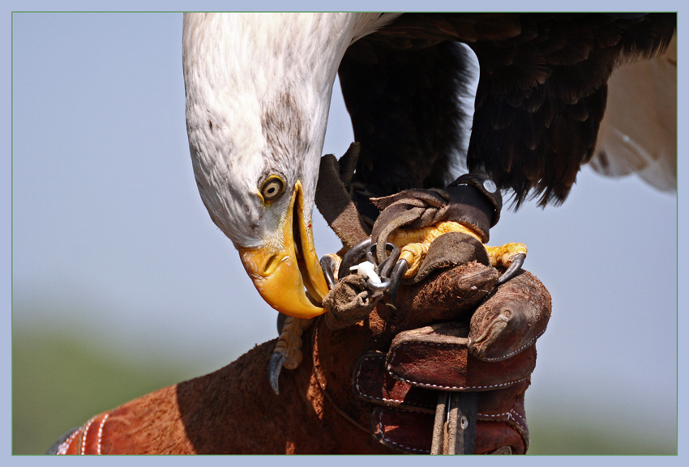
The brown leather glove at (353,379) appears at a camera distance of 50.1 cm.
